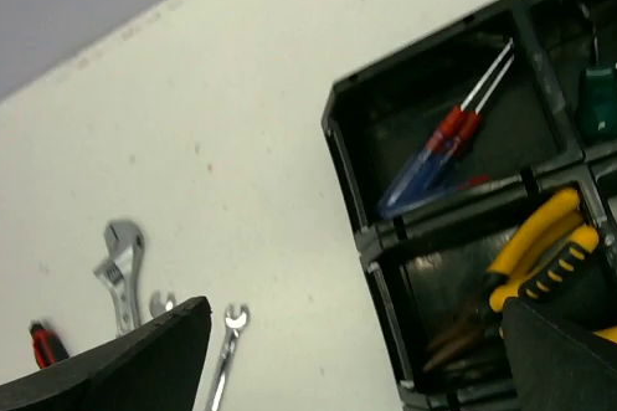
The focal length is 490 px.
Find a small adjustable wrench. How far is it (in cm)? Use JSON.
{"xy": [118, 272], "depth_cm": 51.4}
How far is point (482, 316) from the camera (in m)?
0.327
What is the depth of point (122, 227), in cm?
51.6
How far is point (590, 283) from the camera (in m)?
0.351
